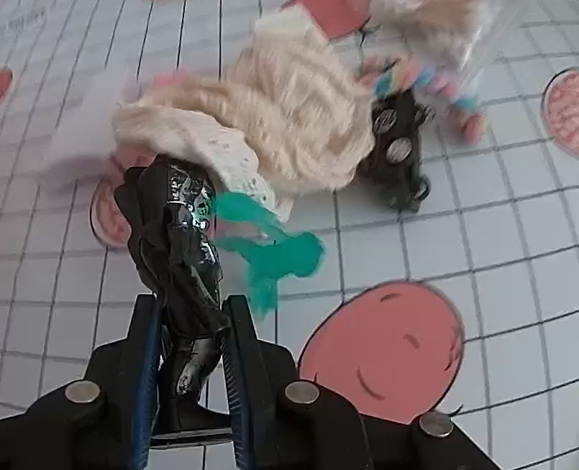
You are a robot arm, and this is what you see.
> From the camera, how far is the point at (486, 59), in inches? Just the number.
9.3
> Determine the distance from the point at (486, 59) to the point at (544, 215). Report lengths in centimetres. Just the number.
10.3
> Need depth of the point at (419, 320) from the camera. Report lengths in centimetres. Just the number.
18.4
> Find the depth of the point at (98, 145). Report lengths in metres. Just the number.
0.236
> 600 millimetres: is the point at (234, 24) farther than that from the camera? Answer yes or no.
no
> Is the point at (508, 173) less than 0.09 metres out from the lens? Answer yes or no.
no
